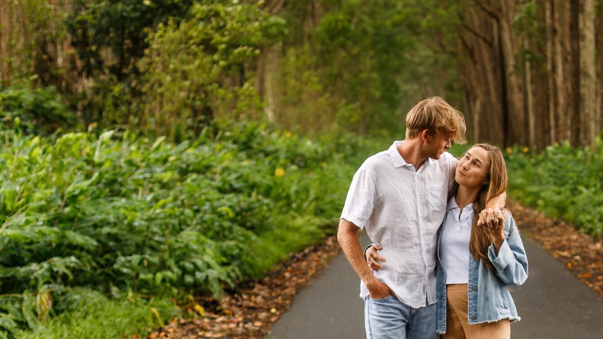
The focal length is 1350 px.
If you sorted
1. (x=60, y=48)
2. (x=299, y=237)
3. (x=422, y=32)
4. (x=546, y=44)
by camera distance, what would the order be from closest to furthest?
(x=299, y=237) → (x=60, y=48) → (x=546, y=44) → (x=422, y=32)

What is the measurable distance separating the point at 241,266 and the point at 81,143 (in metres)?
2.37

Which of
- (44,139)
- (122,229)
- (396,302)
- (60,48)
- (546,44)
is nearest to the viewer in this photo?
(396,302)

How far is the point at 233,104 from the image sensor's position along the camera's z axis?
29.6m

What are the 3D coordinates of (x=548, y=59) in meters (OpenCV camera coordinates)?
(7.47, -3.33, 40.73)

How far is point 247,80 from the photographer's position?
35227 mm

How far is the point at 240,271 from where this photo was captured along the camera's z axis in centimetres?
1532

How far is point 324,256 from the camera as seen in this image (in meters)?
20.0

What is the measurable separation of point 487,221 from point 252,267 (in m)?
10.5

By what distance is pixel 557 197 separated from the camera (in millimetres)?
25688

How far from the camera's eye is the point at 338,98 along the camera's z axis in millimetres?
66375

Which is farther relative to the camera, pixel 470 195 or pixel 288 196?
pixel 288 196

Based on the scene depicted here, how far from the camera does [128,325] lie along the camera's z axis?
1099cm

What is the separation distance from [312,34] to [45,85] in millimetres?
37354

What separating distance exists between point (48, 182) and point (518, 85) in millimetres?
36882

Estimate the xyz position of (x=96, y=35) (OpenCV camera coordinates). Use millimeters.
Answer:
(-3901, -2544, 25641)

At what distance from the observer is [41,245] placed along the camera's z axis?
1082 cm

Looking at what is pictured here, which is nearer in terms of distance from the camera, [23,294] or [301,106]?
[23,294]

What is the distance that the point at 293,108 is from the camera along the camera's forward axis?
4379 cm

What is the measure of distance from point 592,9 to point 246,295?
18.8 meters

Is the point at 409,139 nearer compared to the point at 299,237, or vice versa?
the point at 409,139

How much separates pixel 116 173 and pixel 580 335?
4966mm

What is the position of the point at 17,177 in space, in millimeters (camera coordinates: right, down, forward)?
(-2520, 75, 11953)
